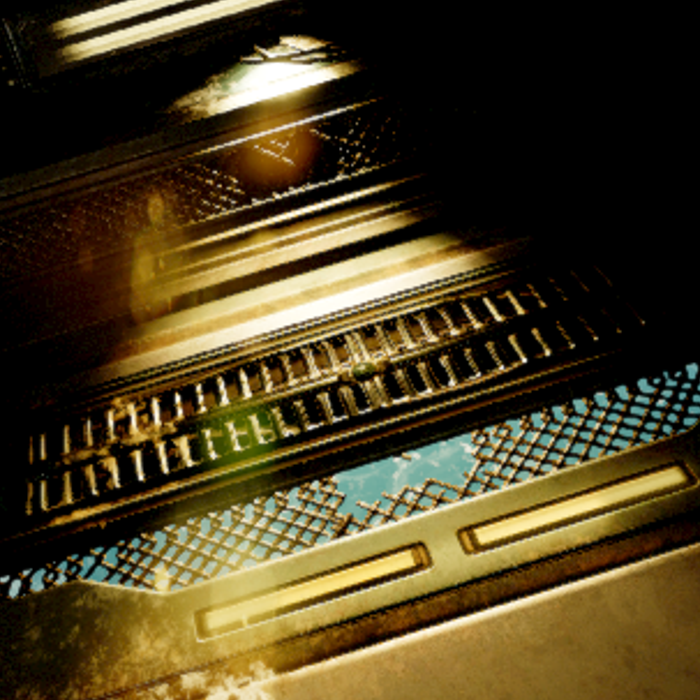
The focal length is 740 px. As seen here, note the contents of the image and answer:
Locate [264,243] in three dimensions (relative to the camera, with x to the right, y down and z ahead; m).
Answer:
(-0.37, -0.45, 3.01)

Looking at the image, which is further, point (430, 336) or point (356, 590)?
point (430, 336)

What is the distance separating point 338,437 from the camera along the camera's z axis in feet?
7.79

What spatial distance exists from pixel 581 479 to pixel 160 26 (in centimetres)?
258

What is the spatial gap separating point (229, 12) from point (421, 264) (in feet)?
5.04

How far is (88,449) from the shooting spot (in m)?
2.46

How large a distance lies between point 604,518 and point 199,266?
1736mm

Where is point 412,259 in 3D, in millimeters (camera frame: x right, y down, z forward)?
(226, -364, 2894)

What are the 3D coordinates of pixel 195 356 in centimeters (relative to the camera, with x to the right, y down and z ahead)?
(-57, 1, 265)

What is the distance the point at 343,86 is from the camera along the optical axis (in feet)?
9.88

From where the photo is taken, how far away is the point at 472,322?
104 inches

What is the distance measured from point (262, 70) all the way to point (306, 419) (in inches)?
63.3

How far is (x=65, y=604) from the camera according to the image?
2.10 meters

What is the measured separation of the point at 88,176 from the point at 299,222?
892 millimetres

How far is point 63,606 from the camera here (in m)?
2.10

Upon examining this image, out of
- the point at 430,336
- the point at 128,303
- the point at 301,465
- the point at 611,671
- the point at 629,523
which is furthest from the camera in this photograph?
the point at 128,303

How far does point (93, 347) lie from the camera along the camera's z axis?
2.78 m

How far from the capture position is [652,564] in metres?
2.08

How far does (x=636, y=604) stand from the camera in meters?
2.02

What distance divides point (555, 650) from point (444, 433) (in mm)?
690

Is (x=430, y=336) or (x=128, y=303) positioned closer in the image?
(x=430, y=336)

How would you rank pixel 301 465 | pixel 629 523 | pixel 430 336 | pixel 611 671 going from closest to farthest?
pixel 611 671, pixel 629 523, pixel 301 465, pixel 430 336
